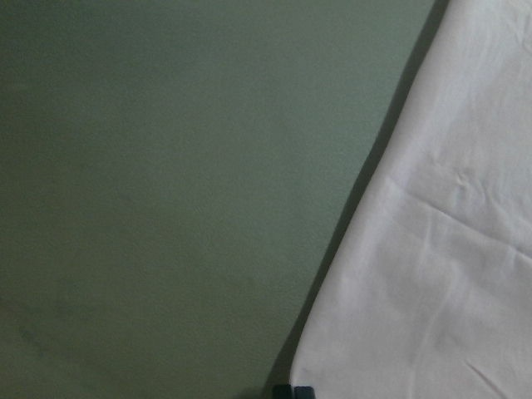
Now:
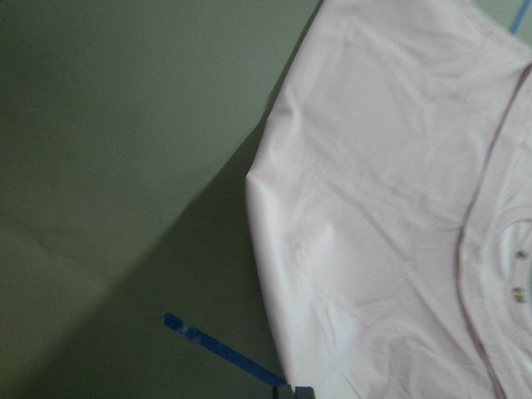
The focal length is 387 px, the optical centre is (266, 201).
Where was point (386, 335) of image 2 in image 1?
out of view
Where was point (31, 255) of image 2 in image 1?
[7, 361]
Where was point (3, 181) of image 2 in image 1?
out of view
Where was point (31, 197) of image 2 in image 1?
[13, 243]
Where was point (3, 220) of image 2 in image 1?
out of view
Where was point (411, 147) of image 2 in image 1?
out of view
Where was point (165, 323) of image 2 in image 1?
out of view
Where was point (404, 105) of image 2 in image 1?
out of view
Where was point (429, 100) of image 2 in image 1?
out of view
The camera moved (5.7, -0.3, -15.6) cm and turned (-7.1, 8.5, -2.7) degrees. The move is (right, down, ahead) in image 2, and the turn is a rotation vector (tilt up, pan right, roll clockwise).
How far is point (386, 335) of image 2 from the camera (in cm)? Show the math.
In image 1: out of view, so can't triangulate
Depth ≈ 37.7 cm
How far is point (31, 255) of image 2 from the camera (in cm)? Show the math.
In image 1: (7, 361)
Lens distortion: small
Corrected for the turn = (7, 361) rotated by (7.1, -8.5, 2.7) degrees = (-79, 308)
Shift in x = -79 − 31 = -110 px
Pixels from centre = -79 − 266 = -345 px
Depth = (focal length × move right − pixels from centre × move ahead) / shift = (387 × 5.7 − (-345) × (-15.6)) / (-110) = (2205.9 − 5382) / (-110) = -3176.1 / (-110) = 28.9 cm
